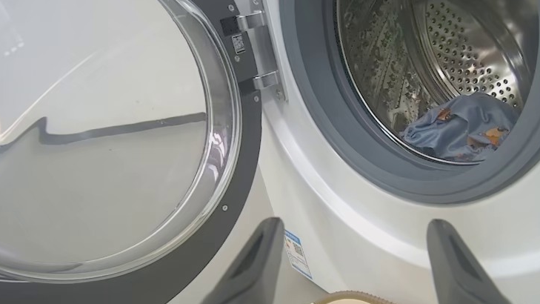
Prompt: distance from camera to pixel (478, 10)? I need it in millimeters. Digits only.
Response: 538

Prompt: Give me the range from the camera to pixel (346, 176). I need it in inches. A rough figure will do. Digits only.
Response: 19

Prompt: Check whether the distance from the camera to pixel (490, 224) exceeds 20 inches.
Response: No

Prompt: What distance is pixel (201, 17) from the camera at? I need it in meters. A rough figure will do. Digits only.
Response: 0.44

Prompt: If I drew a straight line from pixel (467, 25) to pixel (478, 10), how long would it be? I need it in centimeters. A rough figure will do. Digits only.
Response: 3

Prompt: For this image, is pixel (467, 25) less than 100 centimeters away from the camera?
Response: Yes

